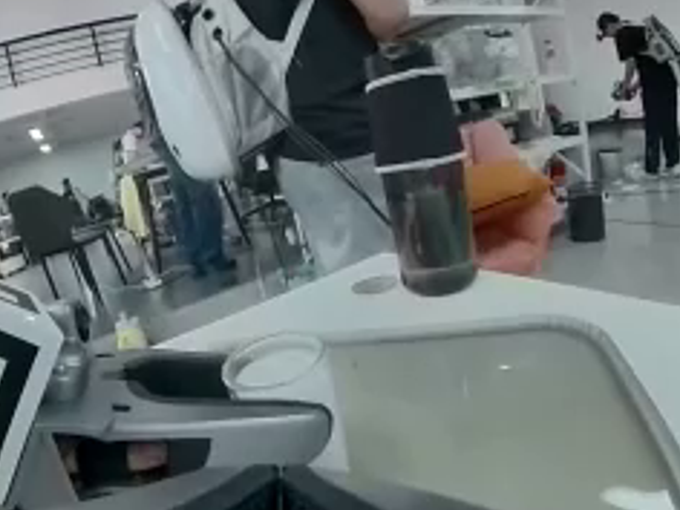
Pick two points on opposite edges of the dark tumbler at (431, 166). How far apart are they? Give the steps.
Real size ≈ 8.4 cm
Endpoints: (379, 175), (464, 161)
Size in the image = sqrt((464 - 379)^2 + (175 - 161)^2) = 86 px
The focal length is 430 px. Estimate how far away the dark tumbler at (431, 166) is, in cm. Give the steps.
Distance = focal length * real size / size in the image = 430 * 8.4 / 86 = 42.0 cm
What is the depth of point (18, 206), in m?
2.33
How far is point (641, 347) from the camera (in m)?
0.26
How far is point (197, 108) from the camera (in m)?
0.81
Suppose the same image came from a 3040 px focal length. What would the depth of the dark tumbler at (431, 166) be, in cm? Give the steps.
Distance = focal length * real size / size in the image = 3040 * 8.4 / 86 = 296.9 cm
